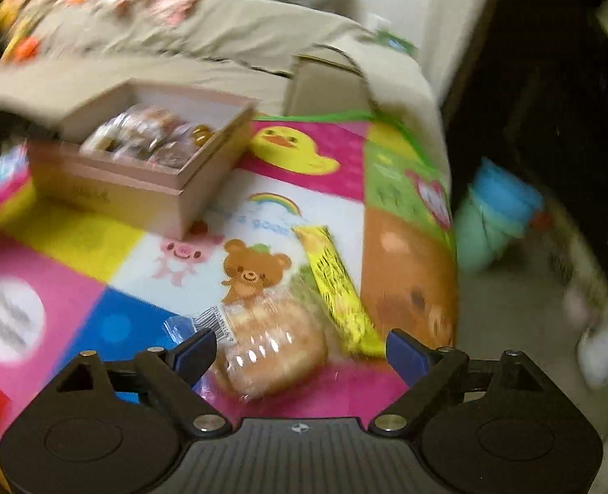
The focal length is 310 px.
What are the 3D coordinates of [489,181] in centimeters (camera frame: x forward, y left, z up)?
(97.6, -68.5, 24.8)

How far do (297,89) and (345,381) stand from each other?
45.4cm

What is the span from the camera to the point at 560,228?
173.8cm

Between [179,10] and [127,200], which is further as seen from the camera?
[179,10]

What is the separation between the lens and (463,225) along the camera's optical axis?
1138 mm

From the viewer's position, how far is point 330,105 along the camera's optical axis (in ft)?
1.55

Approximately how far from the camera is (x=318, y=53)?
446 millimetres

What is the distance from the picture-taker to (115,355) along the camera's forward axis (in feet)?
0.53

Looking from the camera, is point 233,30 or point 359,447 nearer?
point 359,447

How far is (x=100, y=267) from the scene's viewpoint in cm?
20.6

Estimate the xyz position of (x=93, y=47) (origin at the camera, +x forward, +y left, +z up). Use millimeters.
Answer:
(991, 1009, 985)

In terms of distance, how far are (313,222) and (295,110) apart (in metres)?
0.28

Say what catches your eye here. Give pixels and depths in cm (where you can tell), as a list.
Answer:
- wrapped bread (271, 347)
- blue-green container (498, 216): 98.9 cm
- box (130, 186): 21.2 cm
- yellow snack stick (337, 286): 23.1 cm

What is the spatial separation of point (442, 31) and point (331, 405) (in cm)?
90.9

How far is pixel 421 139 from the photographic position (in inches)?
18.38

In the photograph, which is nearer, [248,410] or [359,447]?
[359,447]

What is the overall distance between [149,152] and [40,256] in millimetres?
157

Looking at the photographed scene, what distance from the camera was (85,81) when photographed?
0.67m
